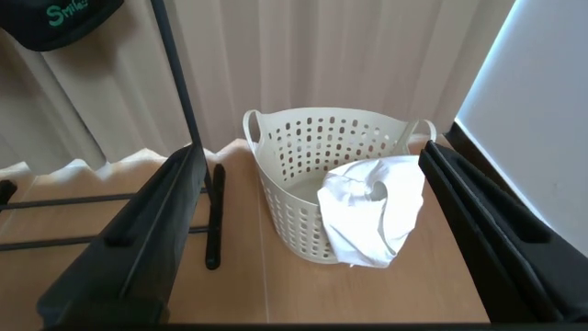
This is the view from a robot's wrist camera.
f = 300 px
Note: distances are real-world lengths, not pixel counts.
Prompt: The spot at (x=253, y=131) to the spot at (x=514, y=65), how far? Roughly is fine. Use a full sentence.
Response: The spot at (x=253, y=131) and the spot at (x=514, y=65) sit about 859mm from each other.

Prompt: Could you check if the spot at (x=525, y=41) is closer to the camera than 2000mm? Reply YES or NO.
Response: YES

Prompt: how far away is the spot at (x=229, y=266) from the camera in this shot
Roughly is fine. Use a full sentence.
Response: The camera depth at the spot at (x=229, y=266) is 887mm.

